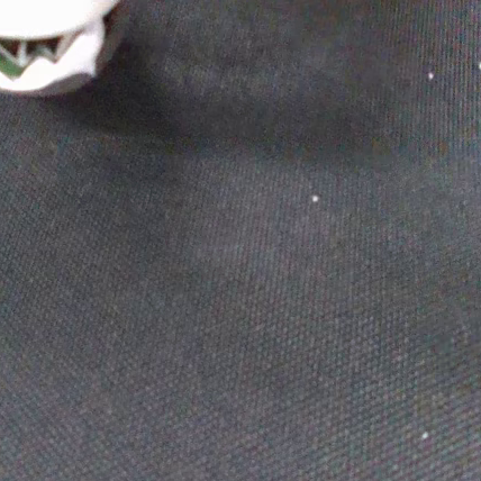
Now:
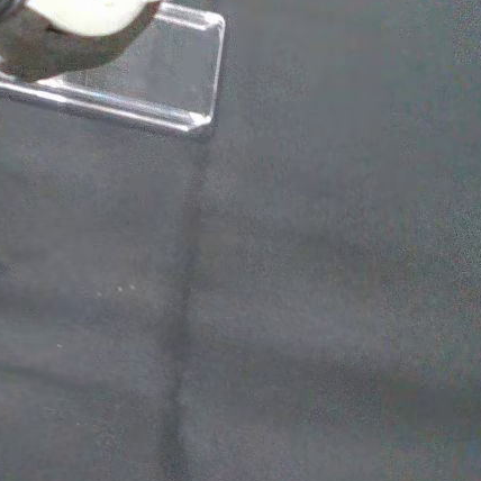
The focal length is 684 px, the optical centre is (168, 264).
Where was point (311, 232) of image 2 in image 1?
out of view
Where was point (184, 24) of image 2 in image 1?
out of view
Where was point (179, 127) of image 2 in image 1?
out of view
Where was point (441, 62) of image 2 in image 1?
out of view
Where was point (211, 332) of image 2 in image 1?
out of view
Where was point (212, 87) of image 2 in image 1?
out of view
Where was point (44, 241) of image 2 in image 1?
out of view
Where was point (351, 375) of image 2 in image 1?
out of view
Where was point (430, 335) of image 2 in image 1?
out of view
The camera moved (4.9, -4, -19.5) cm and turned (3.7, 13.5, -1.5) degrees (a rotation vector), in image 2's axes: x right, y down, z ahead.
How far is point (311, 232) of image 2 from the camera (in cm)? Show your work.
In image 1: out of view, so can't triangulate
Depth by eye ≈ 36.8 cm
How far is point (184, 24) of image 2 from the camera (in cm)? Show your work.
In image 1: out of view, so can't triangulate
Depth by eye ≈ 44.0 cm
